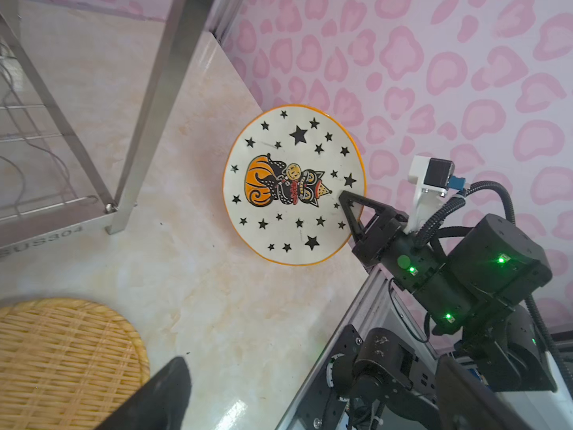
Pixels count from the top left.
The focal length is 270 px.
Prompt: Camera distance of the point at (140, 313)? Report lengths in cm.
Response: ~34.9 cm.

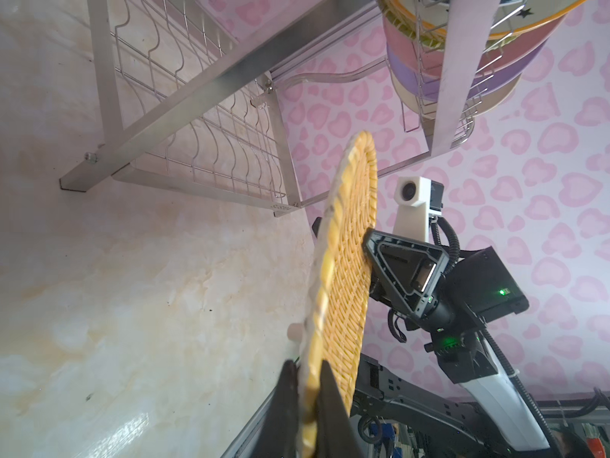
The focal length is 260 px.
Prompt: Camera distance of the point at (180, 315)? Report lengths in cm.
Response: ~30.8 cm.

